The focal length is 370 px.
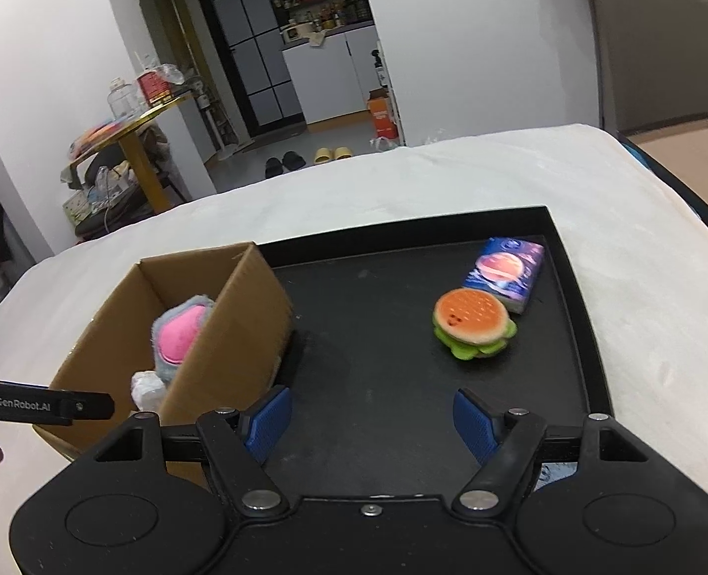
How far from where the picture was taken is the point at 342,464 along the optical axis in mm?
206

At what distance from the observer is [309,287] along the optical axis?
0.347 m

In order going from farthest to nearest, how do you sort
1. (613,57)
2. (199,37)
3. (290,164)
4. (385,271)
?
1. (199,37)
2. (290,164)
3. (613,57)
4. (385,271)

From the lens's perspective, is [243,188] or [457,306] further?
[243,188]

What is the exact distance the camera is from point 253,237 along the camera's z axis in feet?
1.609

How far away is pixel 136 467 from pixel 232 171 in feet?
8.327

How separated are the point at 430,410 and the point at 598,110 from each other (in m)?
1.519

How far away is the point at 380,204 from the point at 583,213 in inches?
9.55

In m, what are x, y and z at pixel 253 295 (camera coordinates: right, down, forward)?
(-0.067, 0.005, 0.243)

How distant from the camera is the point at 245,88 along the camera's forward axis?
267.8cm

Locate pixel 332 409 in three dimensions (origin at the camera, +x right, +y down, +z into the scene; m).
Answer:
(-0.015, 0.081, 0.239)

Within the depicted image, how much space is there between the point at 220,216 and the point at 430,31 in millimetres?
1047

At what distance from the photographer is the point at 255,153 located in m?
2.484

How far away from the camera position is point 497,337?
21.6 cm

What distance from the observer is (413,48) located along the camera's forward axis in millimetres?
1131

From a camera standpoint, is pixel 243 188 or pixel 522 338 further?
pixel 243 188

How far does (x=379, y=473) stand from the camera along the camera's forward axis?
19.5cm

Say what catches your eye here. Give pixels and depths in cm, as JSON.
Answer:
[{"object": "burger toy", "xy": [473, 327], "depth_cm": 22.3}, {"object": "tray", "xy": [371, 374], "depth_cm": 25.3}, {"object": "wad", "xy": [147, 389], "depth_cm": 24.8}, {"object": "blue packet", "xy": [505, 272], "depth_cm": 25.8}, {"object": "box", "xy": [242, 334], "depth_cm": 22.5}, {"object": "plush", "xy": [178, 339], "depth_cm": 22.4}]
